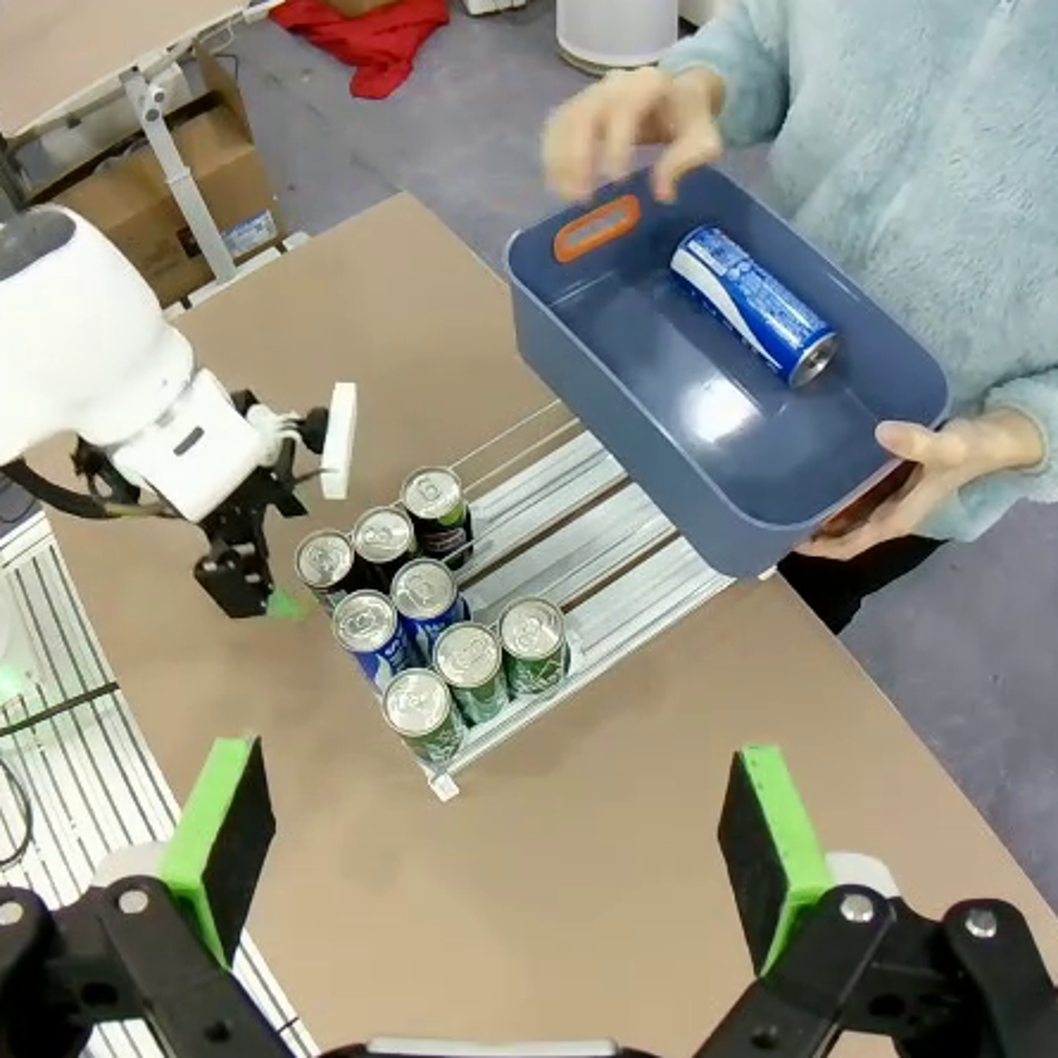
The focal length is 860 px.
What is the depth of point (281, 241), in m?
2.26
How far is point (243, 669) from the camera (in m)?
0.80
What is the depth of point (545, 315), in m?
0.56
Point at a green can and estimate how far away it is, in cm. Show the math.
Location: (533, 628)
Edge pixels: (504, 651), (565, 641)
Apparent span = √((565 - 504)² + (651 - 641)²) = 62 px
Physical span ≈ 4.7 cm
Depth = focal length × physical span / apparent span = 860 × 4.7 / 62 = 65.2 cm
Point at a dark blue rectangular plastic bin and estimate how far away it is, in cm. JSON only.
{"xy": [750, 457], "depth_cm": 59.5}
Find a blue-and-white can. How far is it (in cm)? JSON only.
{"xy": [750, 300], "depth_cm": 59.9}
